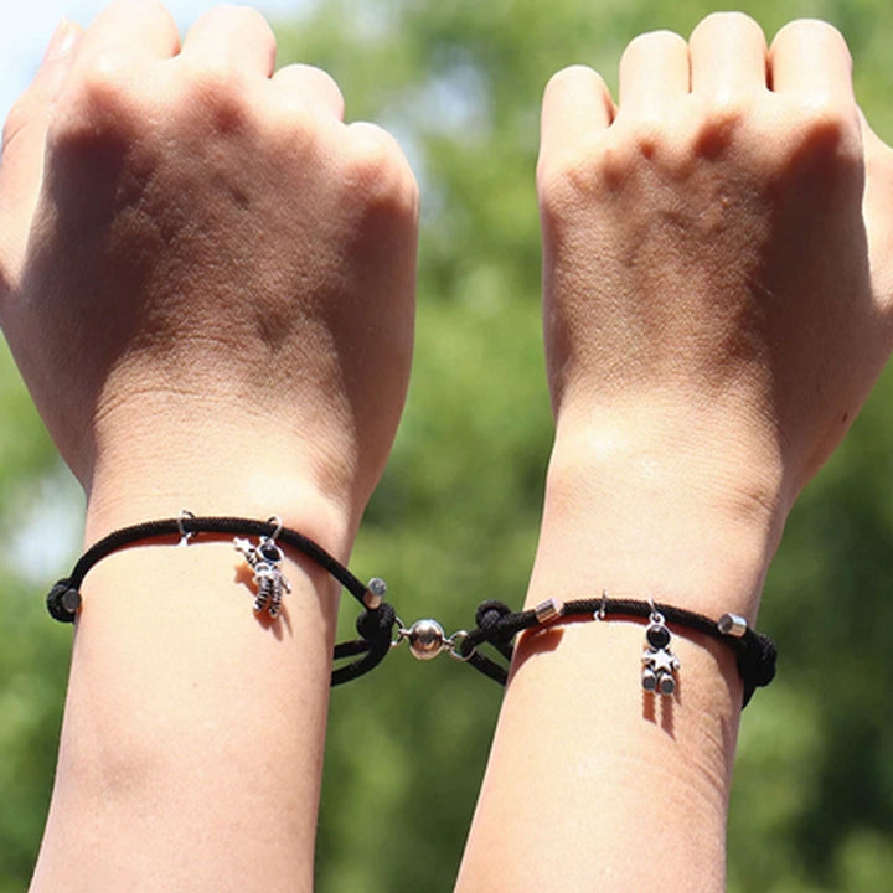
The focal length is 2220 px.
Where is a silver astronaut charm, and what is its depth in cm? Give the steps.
Location: (266, 573)
Edge pixels: (261, 537), (277, 617)
Span in the image = √((277 − 261)² + (617 − 537)²) = 82 px
True span ≈ 1.7 cm
Distance from the camera = focal length × true span ÷ span in the image = 2220 × 1.7 ÷ 82 = 46.0 cm
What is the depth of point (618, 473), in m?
0.473
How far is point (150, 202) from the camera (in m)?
0.466
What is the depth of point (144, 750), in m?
0.432
